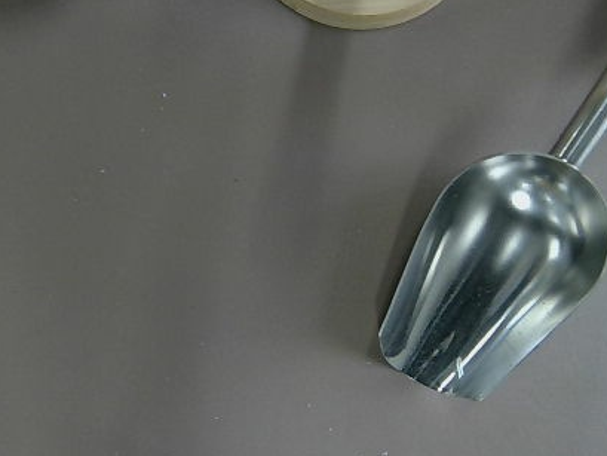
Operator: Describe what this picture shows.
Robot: A shiny metal scoop lies on a plain grey-brown surface dotted with a few tiny specks, with part of a pale, round-edged object at the top.
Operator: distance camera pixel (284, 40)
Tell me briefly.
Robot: Pixel (284, 40) appears at a camera distance of 40.1 centimeters.
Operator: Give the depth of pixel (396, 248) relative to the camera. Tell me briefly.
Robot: From where the picture was taken, pixel (396, 248) is about 40.9 centimeters away.
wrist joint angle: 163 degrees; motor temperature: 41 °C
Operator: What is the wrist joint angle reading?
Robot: The wrist joint angle is 163 degrees.
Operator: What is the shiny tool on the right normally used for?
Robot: It is normally used for scooping up loose dry goods such as flour, grain or ice.
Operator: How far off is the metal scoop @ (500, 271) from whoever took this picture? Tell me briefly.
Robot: The camera is separated from the metal scoop @ (500, 271) by 39.0 centimeters.
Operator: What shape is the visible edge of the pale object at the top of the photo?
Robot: Its visible edge is curved, like part of a circle.
